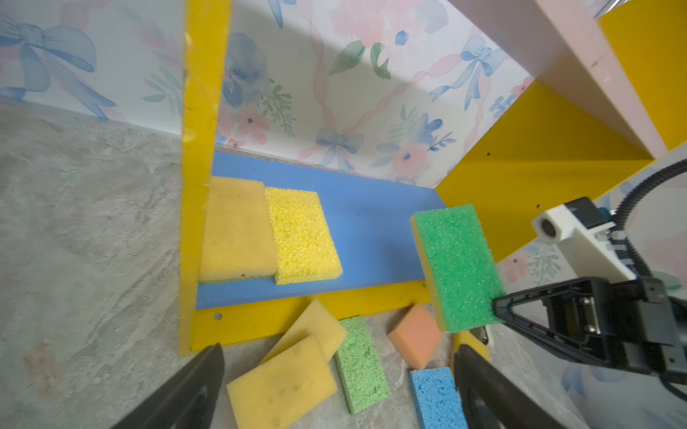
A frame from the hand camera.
the light green sponge located at (459,267)_width: 75 millimeters
the light green sponge located at (459,267) distance from lens: 253 millimeters
camera depth of the pale yellow sponge located at (308,261): 265 millimeters
